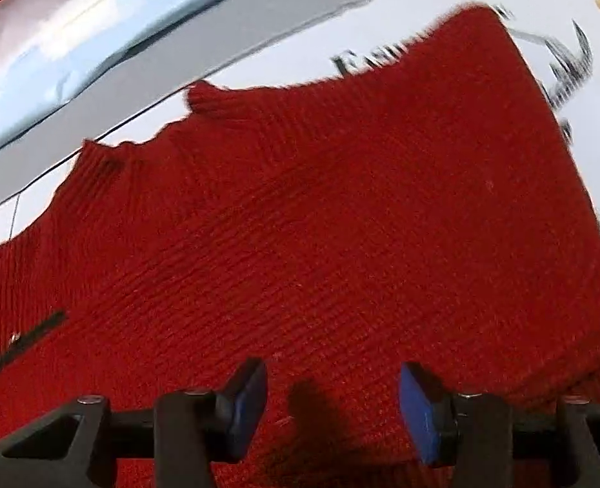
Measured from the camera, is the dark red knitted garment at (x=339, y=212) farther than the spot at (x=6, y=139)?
No
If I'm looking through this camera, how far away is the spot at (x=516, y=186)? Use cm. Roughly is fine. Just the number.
19
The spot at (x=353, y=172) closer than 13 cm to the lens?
No
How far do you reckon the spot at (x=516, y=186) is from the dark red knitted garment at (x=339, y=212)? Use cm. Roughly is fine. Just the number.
8
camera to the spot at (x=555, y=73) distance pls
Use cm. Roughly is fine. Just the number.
24
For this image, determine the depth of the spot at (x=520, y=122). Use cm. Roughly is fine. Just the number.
20
